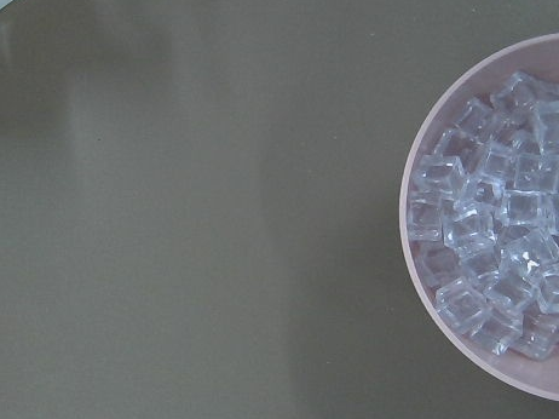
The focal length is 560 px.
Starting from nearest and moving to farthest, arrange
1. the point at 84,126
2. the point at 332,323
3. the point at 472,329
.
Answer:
the point at 472,329 → the point at 332,323 → the point at 84,126

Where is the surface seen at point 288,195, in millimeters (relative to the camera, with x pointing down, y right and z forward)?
(-10, 6, 401)

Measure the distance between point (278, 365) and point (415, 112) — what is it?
0.667 ft

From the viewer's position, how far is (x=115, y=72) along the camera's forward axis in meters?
0.42

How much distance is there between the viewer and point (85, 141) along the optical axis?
16.33 inches

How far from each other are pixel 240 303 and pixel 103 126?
16.2 cm

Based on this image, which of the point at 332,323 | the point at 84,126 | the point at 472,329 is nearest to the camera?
the point at 472,329

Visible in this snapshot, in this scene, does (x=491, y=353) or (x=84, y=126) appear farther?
(x=84, y=126)

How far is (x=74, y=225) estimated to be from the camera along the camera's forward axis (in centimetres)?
40.7

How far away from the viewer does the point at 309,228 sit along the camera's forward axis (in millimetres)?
397

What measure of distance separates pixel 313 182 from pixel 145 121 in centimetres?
13.0

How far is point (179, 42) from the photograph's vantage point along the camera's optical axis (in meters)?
0.42

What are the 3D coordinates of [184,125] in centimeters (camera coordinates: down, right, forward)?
(-6.1, -6.9, 41.2)

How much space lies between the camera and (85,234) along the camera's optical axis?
0.41 m

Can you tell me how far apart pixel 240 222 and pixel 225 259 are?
2.9 cm

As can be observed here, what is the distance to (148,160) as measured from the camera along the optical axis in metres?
0.41

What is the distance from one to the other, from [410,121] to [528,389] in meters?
0.20

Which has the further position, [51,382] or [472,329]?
[51,382]

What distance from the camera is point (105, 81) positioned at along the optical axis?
16.52 inches

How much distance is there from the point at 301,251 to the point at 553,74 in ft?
0.63

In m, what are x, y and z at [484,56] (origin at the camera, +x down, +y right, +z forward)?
(-0.109, 0.146, 0.406)

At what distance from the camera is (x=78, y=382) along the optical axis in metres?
0.39

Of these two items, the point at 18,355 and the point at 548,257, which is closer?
the point at 548,257
